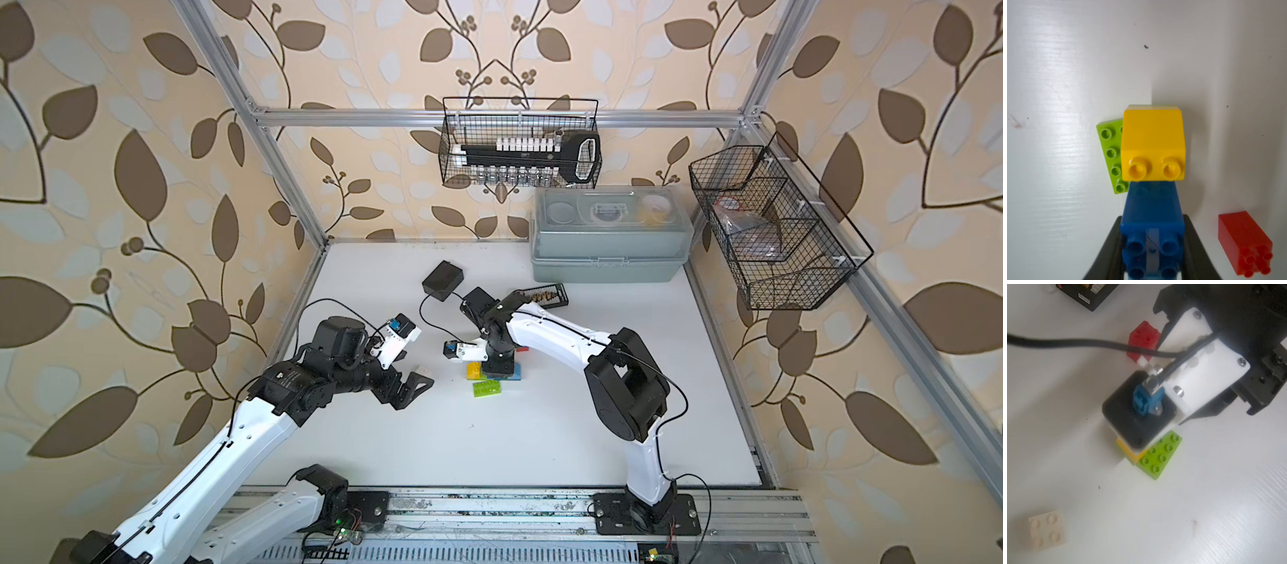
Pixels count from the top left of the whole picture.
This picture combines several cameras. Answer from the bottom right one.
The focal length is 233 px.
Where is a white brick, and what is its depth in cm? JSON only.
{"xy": [1047, 533], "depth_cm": 22.1}
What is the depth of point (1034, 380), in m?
0.31
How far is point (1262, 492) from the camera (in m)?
0.30
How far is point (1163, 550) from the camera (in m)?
0.27
